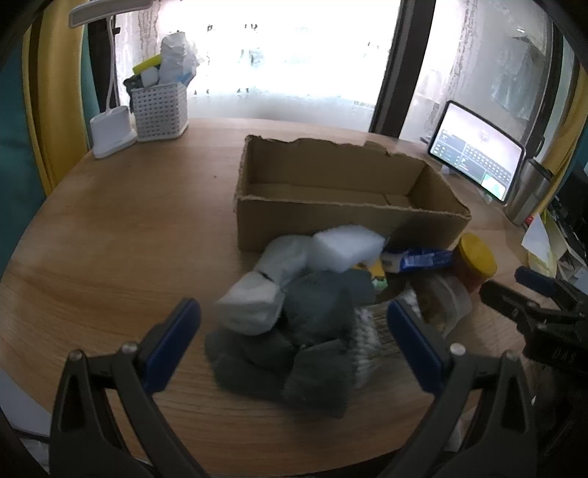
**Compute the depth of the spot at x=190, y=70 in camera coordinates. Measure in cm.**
It's about 29.2 cm away.

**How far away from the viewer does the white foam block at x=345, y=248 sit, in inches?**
The white foam block at x=345, y=248 sits about 5.9 in away.

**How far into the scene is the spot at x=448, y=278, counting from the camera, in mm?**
Roughly 178 mm from the viewpoint.

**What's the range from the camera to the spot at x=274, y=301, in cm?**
The depth is 14.2 cm.

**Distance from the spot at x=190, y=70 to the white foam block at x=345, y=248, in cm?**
Straight line: 40.3 cm.

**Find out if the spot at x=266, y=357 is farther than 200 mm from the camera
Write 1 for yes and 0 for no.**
0

